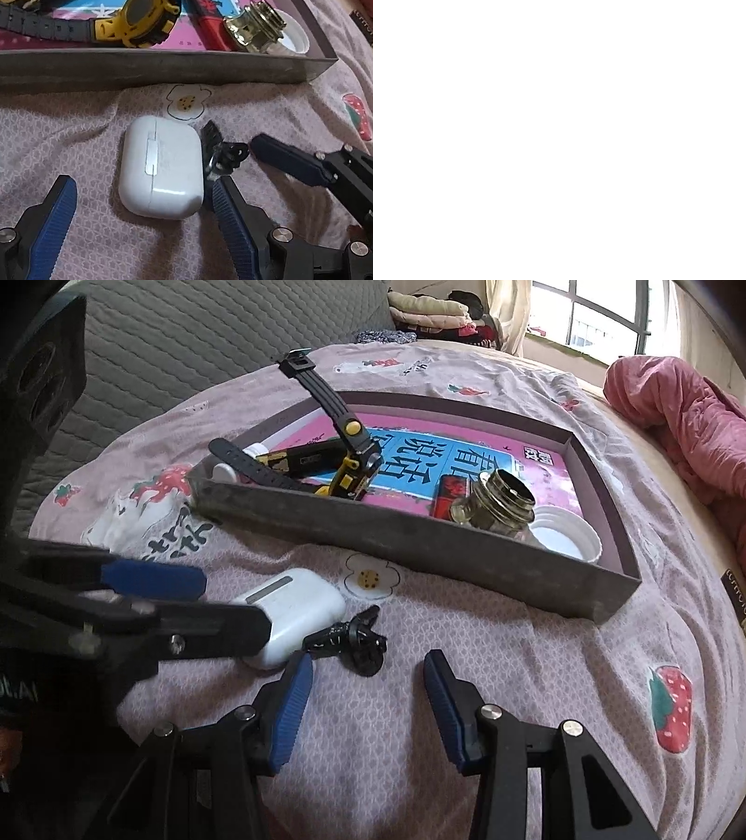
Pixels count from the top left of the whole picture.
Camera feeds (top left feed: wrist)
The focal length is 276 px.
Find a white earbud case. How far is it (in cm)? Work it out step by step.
Pixel: (160, 173)
Edges: (120, 163), (202, 172)
Span in the image = √((202 − 120)² + (172 − 163)²) = 82 px
True span ≈ 4.3 cm
Distance = focal length × true span ÷ span in the image = 276 × 4.3 ÷ 82 = 14.5 cm
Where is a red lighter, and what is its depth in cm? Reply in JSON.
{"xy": [205, 13], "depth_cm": 19.3}
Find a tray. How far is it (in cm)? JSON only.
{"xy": [107, 71], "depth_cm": 14.1}
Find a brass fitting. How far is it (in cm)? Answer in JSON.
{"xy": [259, 26], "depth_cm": 16.9}
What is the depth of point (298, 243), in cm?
6.9
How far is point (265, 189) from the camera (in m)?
0.161
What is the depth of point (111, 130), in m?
0.151
